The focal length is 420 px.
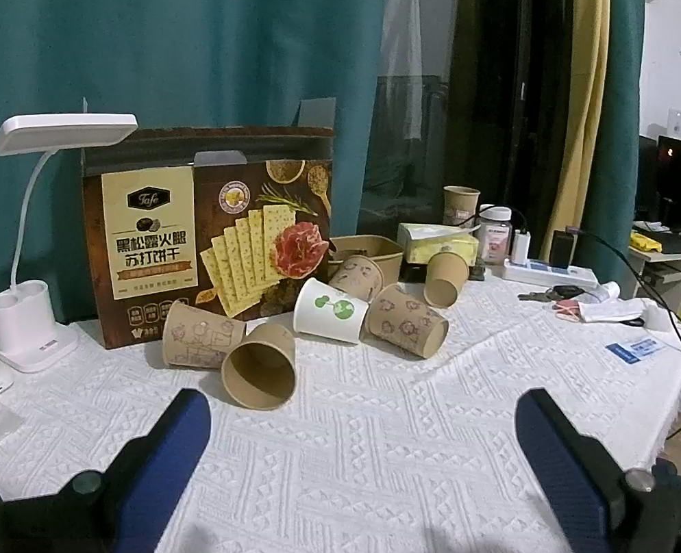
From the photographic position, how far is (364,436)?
0.369 meters

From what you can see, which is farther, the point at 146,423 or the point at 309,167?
the point at 309,167

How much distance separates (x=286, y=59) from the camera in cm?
58.3

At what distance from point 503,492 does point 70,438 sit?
0.390 meters

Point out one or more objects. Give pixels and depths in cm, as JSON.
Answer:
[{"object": "cracker box", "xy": [209, 242], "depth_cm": 50.2}, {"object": "tabletop", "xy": [366, 495], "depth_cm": 30.2}, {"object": "white desk lamp", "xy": [24, 331], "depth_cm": 40.5}]

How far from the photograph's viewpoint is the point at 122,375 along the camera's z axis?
0.422 metres

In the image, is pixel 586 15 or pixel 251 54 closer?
pixel 251 54

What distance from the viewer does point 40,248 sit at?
0.482 metres

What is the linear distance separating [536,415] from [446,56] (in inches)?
60.00

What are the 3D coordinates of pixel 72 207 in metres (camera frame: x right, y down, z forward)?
(-0.375, -0.097, 0.497)

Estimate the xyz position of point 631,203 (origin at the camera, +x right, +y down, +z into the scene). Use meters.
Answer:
(0.866, -0.221, 1.026)

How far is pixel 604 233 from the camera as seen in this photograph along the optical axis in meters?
1.089

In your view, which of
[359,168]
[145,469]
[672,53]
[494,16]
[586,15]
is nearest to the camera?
[145,469]

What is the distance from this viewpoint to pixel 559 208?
1.073 m

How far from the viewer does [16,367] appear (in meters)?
0.386

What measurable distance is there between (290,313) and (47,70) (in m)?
0.484

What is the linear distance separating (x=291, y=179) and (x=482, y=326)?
13.27 inches

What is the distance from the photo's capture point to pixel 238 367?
16.50 inches
